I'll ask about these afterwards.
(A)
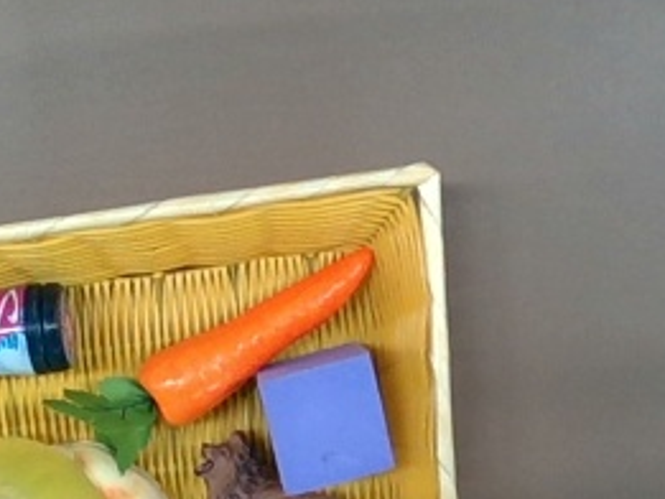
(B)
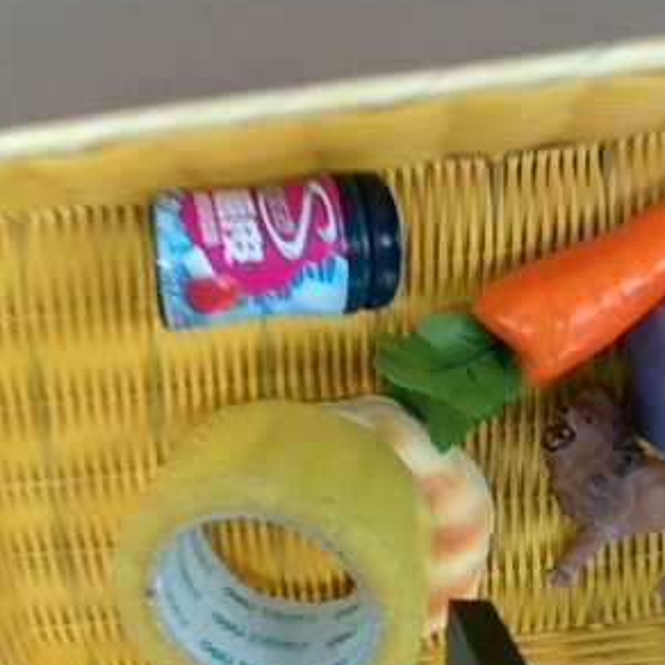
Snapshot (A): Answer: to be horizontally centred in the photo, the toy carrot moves right.
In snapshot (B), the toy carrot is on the right.
